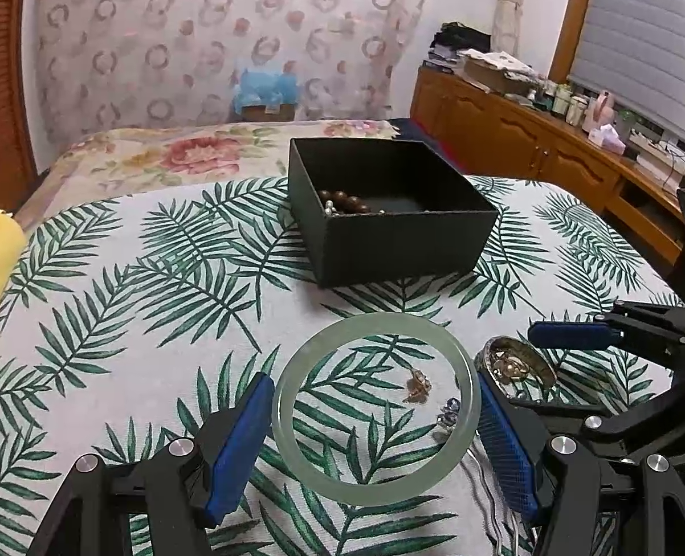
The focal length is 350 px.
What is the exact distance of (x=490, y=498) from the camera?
5.30 inches

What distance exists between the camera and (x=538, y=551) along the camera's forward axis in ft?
0.137

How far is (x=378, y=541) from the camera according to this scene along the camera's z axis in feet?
0.390

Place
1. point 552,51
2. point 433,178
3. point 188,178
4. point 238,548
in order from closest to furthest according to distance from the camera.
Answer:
point 238,548 → point 433,178 → point 188,178 → point 552,51

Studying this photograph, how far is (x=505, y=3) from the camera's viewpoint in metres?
1.468

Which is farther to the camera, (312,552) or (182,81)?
(182,81)

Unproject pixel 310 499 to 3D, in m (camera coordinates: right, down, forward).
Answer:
(-0.016, 0.097, 0.132)

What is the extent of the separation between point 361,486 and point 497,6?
8.111 feet

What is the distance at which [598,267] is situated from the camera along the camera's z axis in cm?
30.3

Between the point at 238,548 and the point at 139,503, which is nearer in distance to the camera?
the point at 139,503

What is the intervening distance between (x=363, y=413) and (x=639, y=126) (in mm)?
1941

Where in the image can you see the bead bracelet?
(343, 201)

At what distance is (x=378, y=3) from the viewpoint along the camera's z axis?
1.601 metres

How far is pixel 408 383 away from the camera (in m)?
0.184

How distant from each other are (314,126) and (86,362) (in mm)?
1308

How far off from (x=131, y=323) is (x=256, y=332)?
0.271 ft

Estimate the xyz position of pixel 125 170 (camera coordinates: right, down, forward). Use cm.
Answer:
(-67.8, -33.3, 90.3)

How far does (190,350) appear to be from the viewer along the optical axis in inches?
7.18

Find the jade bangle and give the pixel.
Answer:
(376, 411)

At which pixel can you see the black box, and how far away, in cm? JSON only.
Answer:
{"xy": [408, 241], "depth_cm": 22.2}
